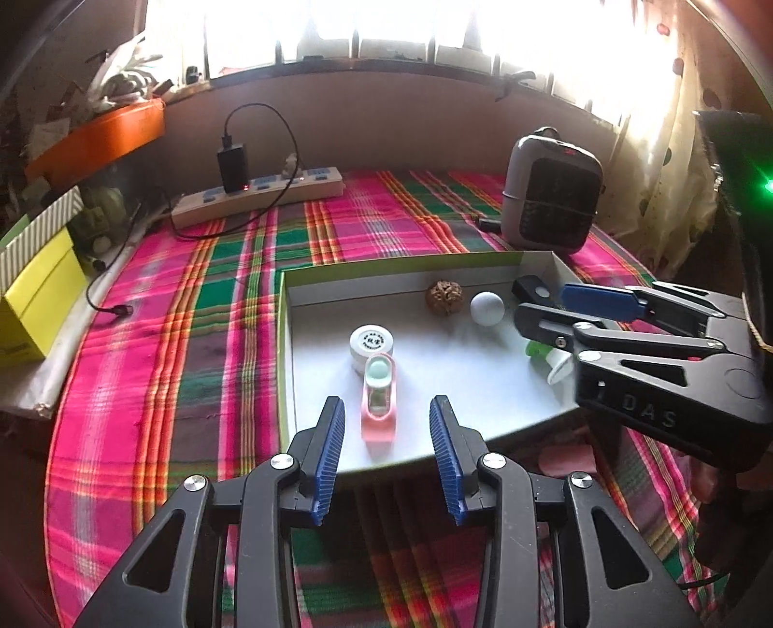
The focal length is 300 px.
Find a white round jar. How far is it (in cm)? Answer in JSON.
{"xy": [371, 344], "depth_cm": 17.9}
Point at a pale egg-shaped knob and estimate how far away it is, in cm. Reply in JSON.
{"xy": [487, 308], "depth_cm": 21.0}
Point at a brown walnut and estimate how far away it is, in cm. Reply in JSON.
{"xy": [443, 297], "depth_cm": 21.2}
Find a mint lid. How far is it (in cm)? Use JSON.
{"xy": [379, 370], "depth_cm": 16.2}
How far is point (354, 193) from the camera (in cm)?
40.0
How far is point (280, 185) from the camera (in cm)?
36.3
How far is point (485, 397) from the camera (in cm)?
17.8
